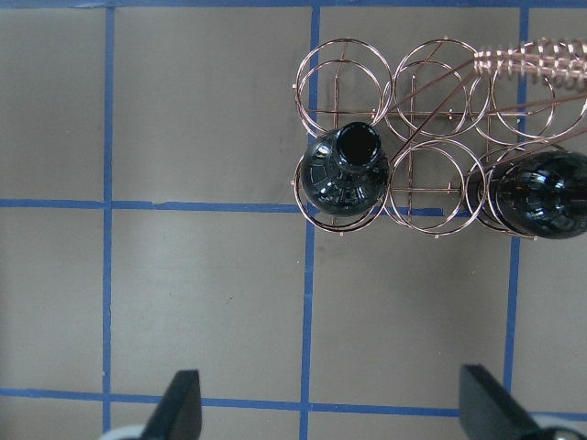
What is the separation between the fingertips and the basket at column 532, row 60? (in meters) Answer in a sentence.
The straight-line distance between the gripper tips and the basket at column 532, row 60 is 0.150 meters.
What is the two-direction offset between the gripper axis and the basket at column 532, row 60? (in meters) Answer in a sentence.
In the gripper's frame, pointing the fingers straight at the basket at column 532, row 60 calls for a shift of 0.084 meters to the right and 0.122 meters up.
